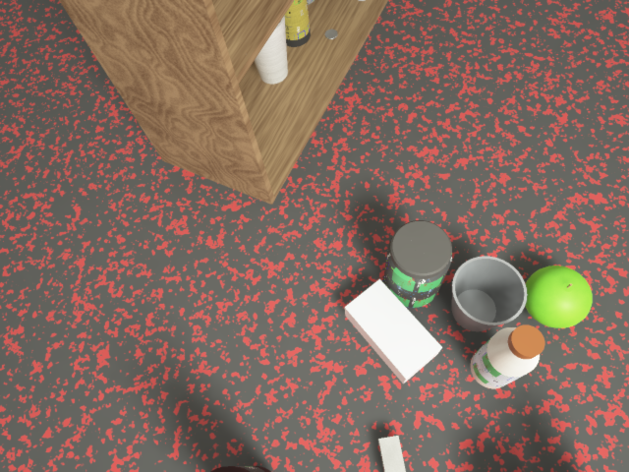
Report the depth value at the block seen at (x=392, y=330). Measure in centimeters. Leave out the unit.
58.6

Find the distance between the bottle seen at (x=507, y=356) and the camera. Measure in centimeters. Leave out the unit.
48.6

Find the depth of the cup seen at (x=486, y=293). Measure in centimeters. Leave out the unit.
63.2

Depth of the surface at (x=571, y=26) from the viewer? Measure in centimeters. Leave out the unit.
80.9

Distance of the jar seen at (x=417, y=263) from the lens? Measure in centimeters. Leave out the unit.
53.8

The surface at (x=249, y=42) is how far from the camera? Measure in centimeters. Leave out the unit.
51.2

What distance is the surface at (x=383, y=307) from the camera at? Measure in centimeters. Leave out the unit.
59.9

Looking at this photo, is the surface at (x=378, y=256) or the surface at (x=286, y=78) farther from where the picture was taken?
surface at (x=286, y=78)

